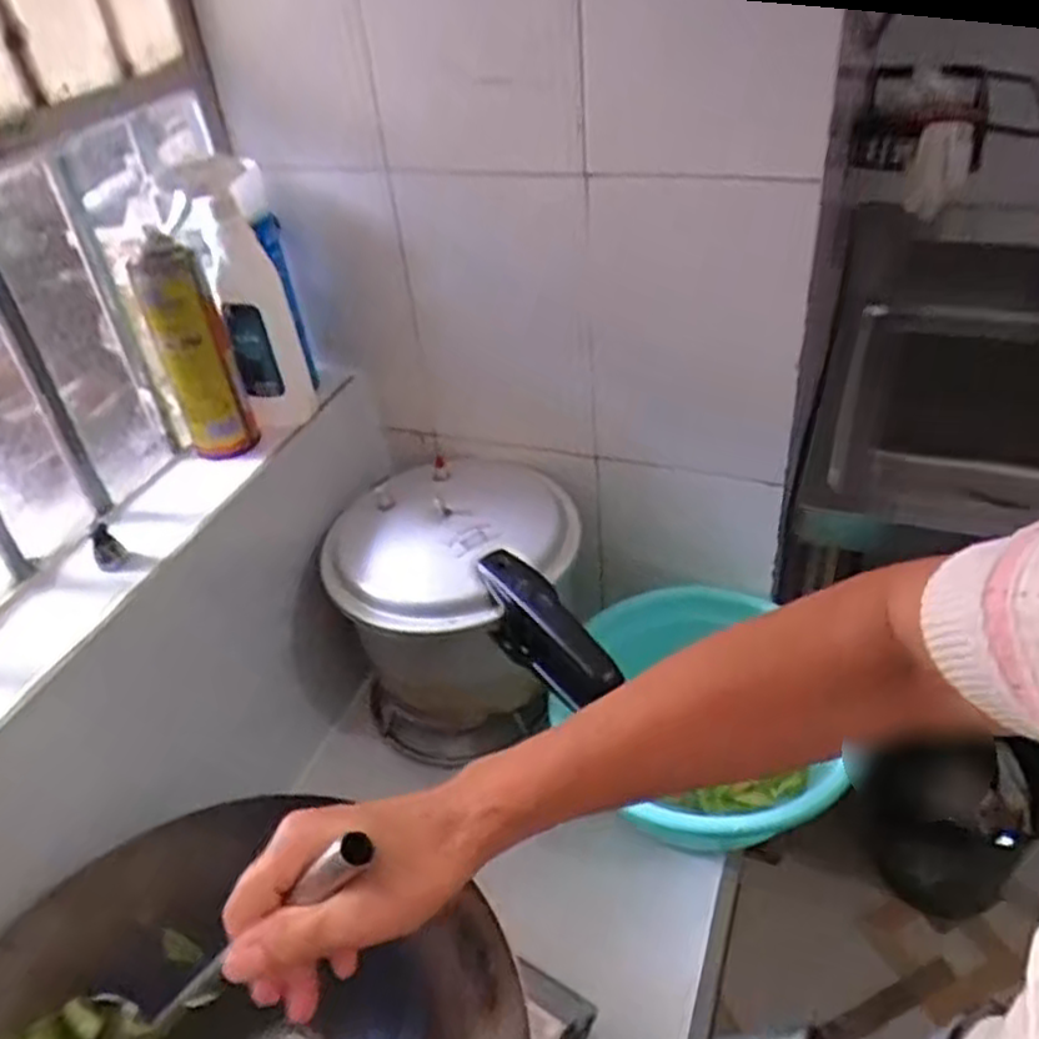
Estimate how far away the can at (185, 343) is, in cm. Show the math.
Endpoints: (146, 227), (235, 455)
Physical size ~ 23.6 cm
Size in pixels = sqrt((235 - 146)**2 + (455 - 227)**2) = 245 px
Focal length ~ 860 px
Distance from the camera = focal length * physical size / size in pixels = 860 * 23.6 / 245 = 82.8 cm
